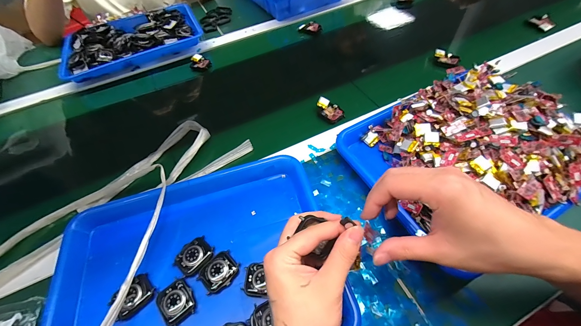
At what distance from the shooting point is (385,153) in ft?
1.293

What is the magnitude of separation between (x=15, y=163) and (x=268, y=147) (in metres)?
0.677

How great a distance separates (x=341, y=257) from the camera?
0.210 meters

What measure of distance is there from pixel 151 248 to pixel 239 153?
0.614 feet

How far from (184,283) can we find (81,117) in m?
0.695

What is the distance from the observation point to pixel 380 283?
30.1 cm

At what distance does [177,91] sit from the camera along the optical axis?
95.4 centimetres

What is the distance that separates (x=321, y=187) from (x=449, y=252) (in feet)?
0.670

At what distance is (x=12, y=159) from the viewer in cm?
64.3

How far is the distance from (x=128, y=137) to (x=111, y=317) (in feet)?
2.174

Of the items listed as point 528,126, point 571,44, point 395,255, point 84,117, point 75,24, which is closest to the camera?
point 395,255

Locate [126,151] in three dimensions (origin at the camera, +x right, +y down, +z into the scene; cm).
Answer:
(-52.0, -3.6, 80.0)

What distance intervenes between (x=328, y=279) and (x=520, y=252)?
13.6cm

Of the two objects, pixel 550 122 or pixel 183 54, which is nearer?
pixel 550 122

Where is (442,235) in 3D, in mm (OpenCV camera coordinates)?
(120, 57, 198)

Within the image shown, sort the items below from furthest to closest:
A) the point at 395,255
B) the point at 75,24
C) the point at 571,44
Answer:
the point at 75,24 → the point at 571,44 → the point at 395,255

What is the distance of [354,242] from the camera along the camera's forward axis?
215mm

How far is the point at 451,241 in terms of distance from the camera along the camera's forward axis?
19.4cm

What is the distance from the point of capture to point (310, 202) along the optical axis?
1.121 feet

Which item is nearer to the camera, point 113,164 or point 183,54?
point 183,54

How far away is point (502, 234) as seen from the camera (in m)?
0.178

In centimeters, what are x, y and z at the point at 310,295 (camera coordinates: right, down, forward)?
(1.6, 10.3, 19.4)

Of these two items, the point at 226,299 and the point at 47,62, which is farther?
the point at 47,62
